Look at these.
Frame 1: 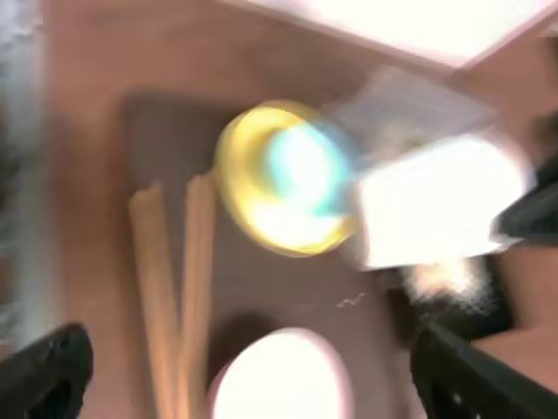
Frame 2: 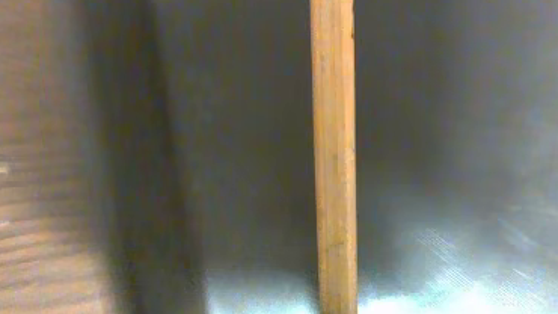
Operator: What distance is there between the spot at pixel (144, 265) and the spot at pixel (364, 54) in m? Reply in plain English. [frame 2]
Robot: In the real scene, the spot at pixel (144, 265) and the spot at pixel (364, 54) are separated by 0.068 m, point to point.
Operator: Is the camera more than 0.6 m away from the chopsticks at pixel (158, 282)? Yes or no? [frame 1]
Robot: No.
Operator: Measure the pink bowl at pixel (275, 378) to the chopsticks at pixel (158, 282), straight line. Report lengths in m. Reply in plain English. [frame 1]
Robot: Going straight from the pink bowl at pixel (275, 378) to the chopsticks at pixel (158, 282) covers 0.140 m.
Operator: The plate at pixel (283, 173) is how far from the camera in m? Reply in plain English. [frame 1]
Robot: Along the camera's viewing axis, the plate at pixel (283, 173) is 0.420 m out.
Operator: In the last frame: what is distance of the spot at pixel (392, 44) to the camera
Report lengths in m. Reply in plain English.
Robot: The picture puts the spot at pixel (392, 44) at a depth of 0.103 m.
